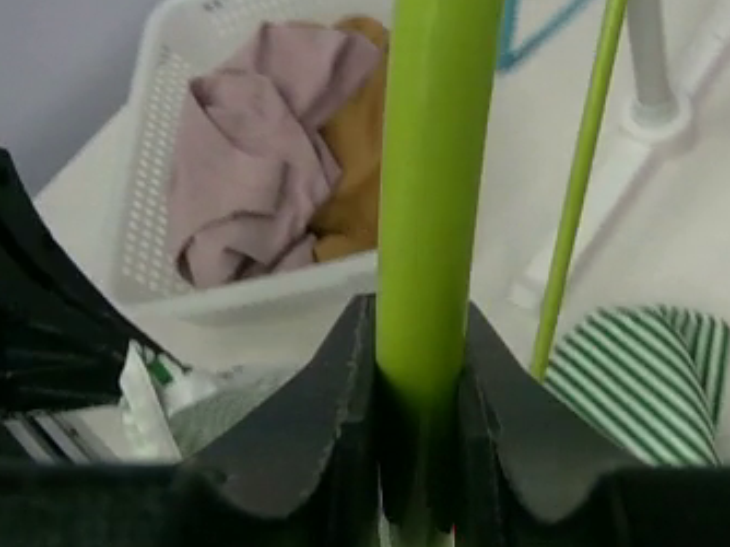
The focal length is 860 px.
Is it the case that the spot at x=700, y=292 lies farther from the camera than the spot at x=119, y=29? no
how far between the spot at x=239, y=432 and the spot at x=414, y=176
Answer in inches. Best guess: 1.3 inches.
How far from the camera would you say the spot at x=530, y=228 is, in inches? 25.9 inches.
